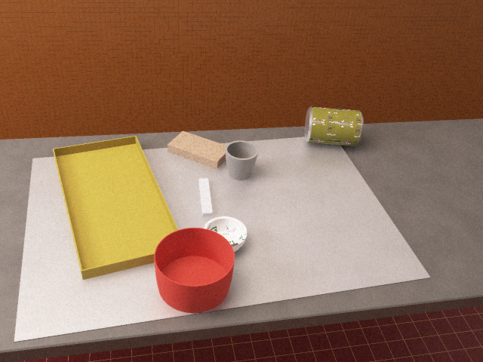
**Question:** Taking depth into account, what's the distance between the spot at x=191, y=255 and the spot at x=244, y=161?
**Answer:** 21.8 centimeters

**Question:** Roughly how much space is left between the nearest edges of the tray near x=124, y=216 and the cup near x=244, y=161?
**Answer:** 13.5 centimeters

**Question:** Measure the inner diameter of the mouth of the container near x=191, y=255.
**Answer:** 11.2 centimeters

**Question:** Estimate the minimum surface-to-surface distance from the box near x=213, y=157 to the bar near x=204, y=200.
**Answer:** 4.2 centimeters

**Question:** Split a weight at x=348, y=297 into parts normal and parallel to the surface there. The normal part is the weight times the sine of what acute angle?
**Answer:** 90°

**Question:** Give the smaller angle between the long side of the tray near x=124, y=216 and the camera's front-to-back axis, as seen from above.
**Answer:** 26°

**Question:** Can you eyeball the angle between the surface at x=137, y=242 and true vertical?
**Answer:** 90°

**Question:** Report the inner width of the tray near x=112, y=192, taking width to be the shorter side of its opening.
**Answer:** 15.6 centimeters

